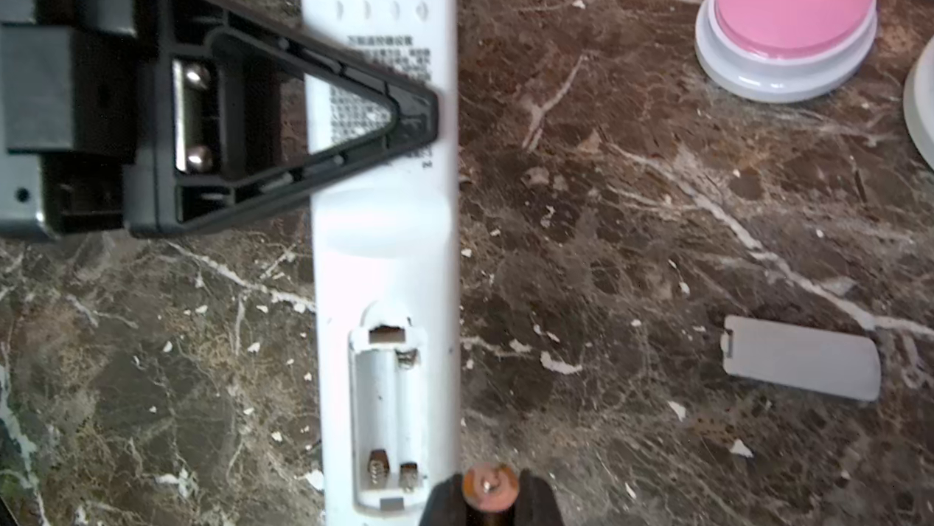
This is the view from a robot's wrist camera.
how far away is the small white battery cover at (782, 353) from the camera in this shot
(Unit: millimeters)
That's 218 mm.
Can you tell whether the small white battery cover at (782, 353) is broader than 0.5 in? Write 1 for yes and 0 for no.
1
